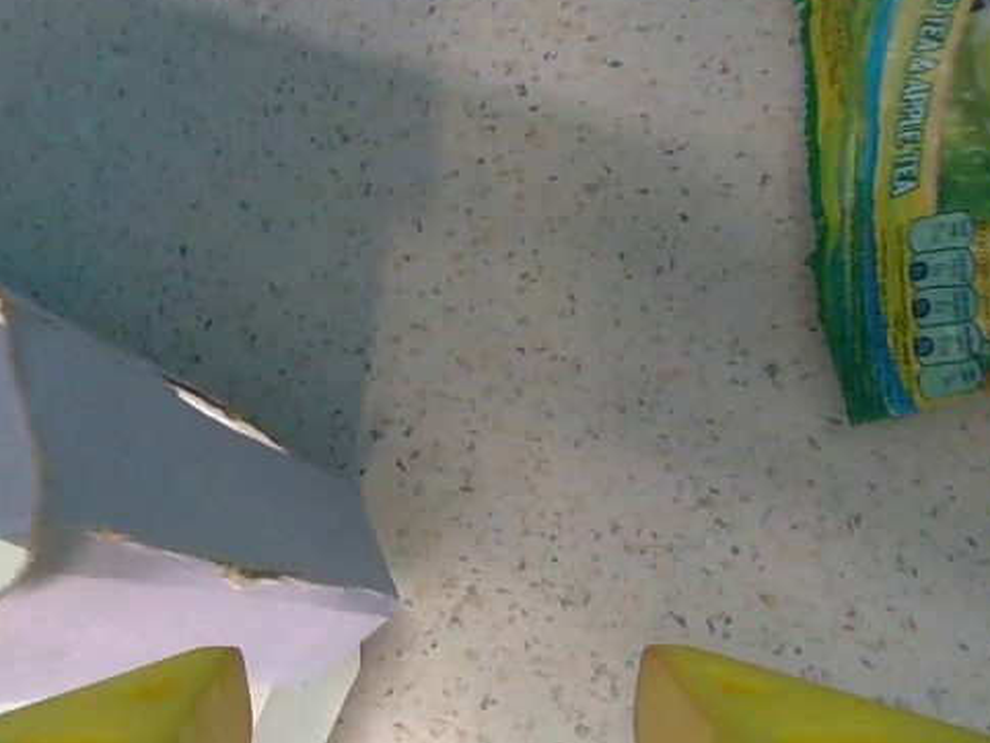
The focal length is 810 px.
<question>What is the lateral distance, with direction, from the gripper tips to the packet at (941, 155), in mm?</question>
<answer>right 113 millimetres</answer>
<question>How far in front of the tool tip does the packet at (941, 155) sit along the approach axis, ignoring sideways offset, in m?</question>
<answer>~0.116 metres</answer>
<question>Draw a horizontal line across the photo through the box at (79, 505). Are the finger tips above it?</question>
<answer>no</answer>
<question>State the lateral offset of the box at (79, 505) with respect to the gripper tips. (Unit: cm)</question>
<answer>left 4.6 centimetres</answer>
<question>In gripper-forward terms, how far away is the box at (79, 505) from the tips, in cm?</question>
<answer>~1.7 centimetres</answer>
